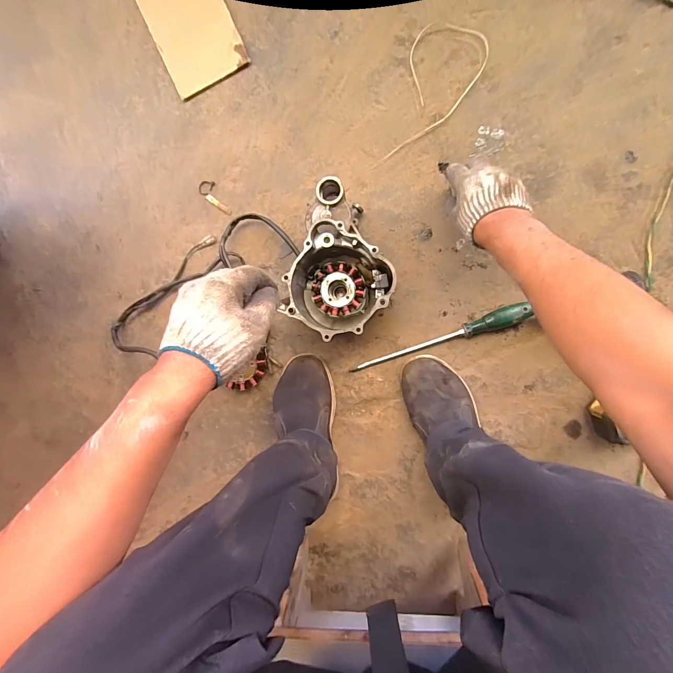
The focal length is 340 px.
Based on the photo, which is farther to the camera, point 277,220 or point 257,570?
point 277,220

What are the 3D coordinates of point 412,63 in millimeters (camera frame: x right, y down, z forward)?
(126, -444, 569)

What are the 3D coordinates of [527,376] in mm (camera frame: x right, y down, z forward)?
(322, 68, 568)

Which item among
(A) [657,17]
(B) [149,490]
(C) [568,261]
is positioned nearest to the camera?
(B) [149,490]

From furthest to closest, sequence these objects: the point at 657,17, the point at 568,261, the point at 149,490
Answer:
the point at 657,17 > the point at 568,261 > the point at 149,490

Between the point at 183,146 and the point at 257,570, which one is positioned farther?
the point at 183,146

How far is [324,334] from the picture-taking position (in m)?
0.50

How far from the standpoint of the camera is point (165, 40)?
2.000ft

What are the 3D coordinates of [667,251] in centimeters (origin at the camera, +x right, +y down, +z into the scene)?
(52.9, -13.4, 53.7)

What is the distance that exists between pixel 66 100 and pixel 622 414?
3.106 feet

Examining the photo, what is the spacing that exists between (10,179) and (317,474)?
2.541 ft

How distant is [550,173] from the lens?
0.56 m

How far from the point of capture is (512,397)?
1.900ft

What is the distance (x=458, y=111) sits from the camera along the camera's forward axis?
0.57 metres

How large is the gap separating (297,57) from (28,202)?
556 millimetres

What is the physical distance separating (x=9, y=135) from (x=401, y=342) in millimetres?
809

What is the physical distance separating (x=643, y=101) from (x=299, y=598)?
965 mm

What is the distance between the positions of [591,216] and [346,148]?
41.9 cm

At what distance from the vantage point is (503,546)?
0.752 ft

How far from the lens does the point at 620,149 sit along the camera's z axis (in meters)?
0.55

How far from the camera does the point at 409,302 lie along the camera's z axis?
0.58m

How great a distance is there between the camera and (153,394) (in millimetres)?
269

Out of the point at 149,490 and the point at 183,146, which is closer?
the point at 149,490
